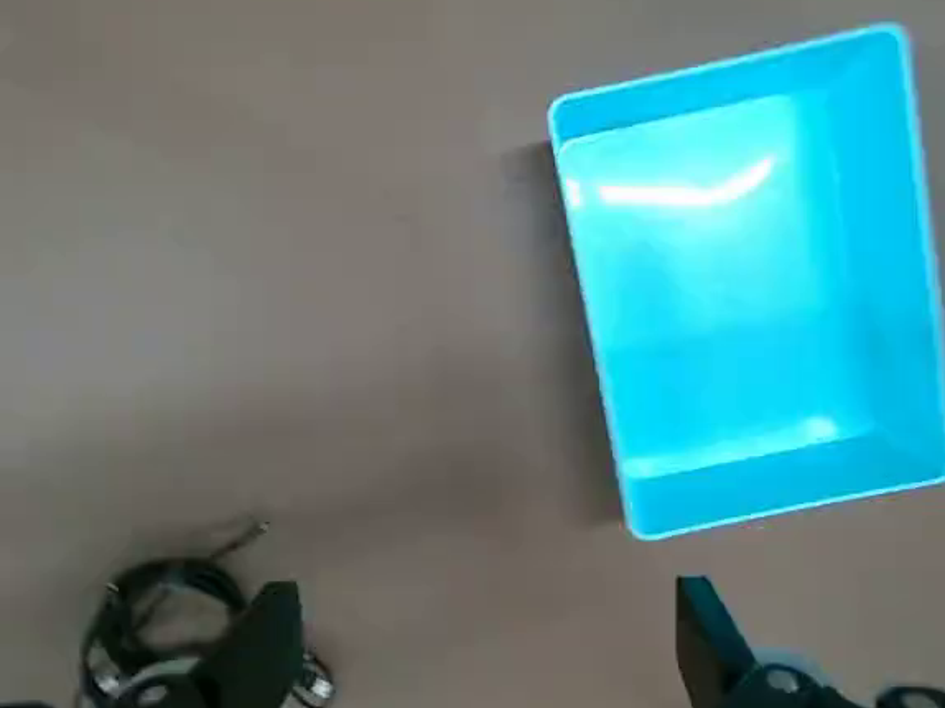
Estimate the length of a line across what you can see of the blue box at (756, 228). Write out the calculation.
Actual size ≈ 32.5 cm
Endpoints: (723, 61), (811, 505)
Size in the image = √((811 - 723)² + (505 - 61)²) = 453 px
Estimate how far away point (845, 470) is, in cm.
50.4
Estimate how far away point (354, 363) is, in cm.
55.5
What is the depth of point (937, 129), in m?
0.519
